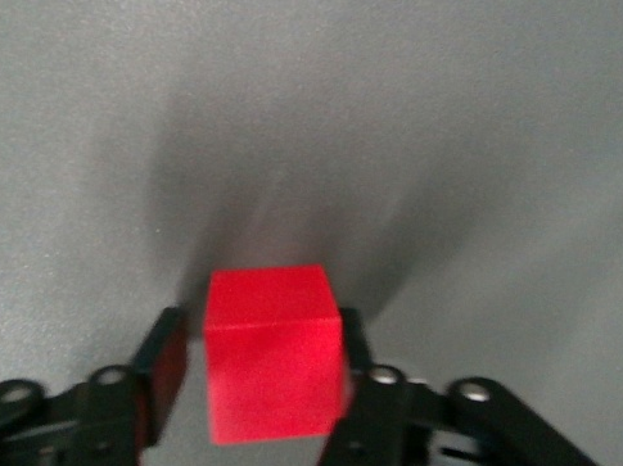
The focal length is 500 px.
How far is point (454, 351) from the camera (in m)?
0.16
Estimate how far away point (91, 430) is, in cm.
9.0
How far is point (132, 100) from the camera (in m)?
0.14
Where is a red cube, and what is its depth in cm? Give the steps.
Pixel: (272, 349)
Endpoints: (269, 267), (280, 440)
Span in pixels = sqrt((280 - 269)**2 + (440 - 267)**2) = 173 px
True span ~ 4.6 cm
Depth = focal length * true span / span in pixels = 500 * 4.6 / 173 = 13.3 cm
